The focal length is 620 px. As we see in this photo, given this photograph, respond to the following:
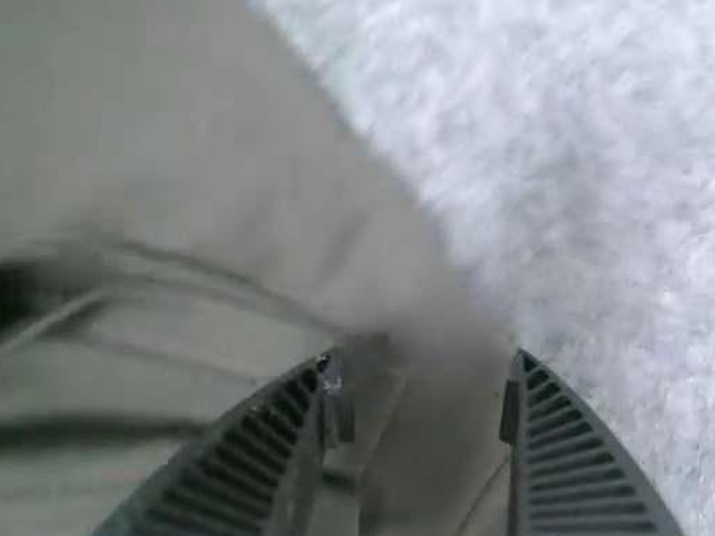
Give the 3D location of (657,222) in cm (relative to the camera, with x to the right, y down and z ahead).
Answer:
(9.5, -1.4, 19.0)

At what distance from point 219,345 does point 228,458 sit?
5.7 cm

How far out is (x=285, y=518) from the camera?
0.301ft

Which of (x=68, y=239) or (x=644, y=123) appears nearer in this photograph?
(x=68, y=239)

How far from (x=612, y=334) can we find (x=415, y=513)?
0.082 metres

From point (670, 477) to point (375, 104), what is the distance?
153 mm

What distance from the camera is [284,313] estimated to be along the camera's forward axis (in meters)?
0.156

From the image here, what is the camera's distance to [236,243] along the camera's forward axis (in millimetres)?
157

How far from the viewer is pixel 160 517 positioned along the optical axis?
0.084 m

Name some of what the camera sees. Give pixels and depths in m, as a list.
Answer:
- olive shirt (156, 211): 0.152 m

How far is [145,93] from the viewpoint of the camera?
0.489 ft

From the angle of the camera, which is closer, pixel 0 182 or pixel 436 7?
pixel 0 182

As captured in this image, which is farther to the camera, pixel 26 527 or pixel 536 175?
pixel 536 175

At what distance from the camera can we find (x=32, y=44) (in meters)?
0.142

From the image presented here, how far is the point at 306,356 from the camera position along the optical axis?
157 millimetres

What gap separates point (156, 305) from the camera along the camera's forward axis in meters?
0.147

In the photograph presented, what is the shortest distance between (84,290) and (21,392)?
0.026 metres

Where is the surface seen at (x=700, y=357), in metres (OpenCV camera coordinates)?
(0.113, 0.030, 0.199)
